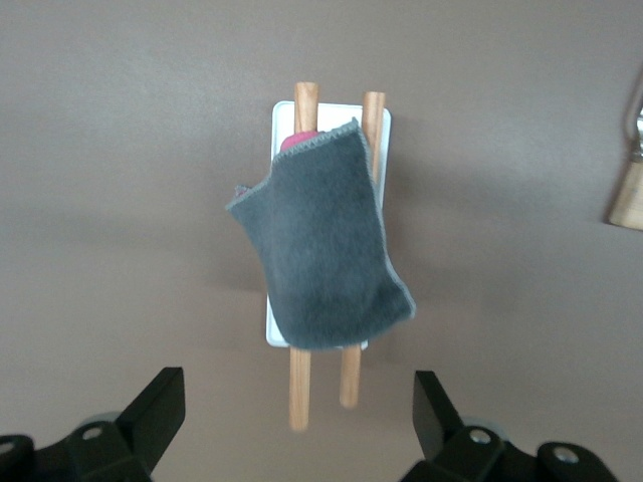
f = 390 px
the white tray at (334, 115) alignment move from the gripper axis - Right: 1.8 centimeters, up: 16.1 centimeters
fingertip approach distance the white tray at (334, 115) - 19.8 centimeters
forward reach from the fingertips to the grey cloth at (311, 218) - 8.7 centimeters
